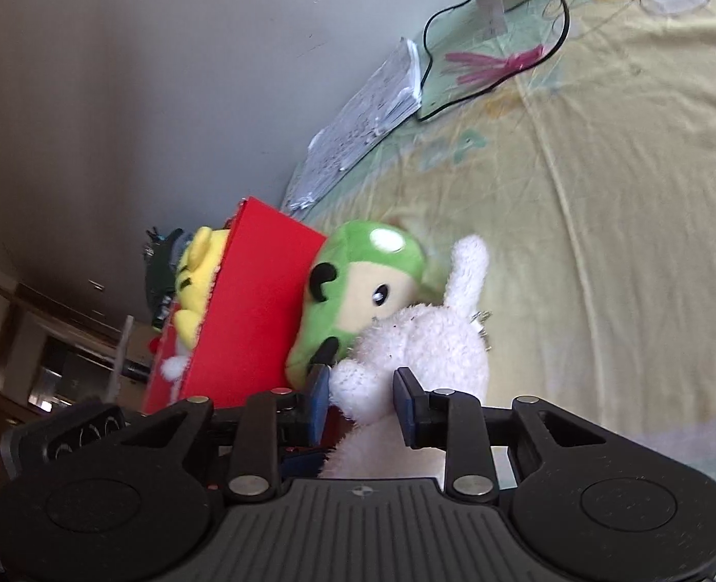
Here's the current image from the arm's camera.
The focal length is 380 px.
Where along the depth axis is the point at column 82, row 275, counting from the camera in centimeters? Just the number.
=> 157.5
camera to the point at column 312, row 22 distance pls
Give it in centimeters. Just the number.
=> 50.6
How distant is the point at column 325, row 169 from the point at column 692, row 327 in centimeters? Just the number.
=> 48.6
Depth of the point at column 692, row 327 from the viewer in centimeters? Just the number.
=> 11.1
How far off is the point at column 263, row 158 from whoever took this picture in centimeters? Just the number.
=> 80.2
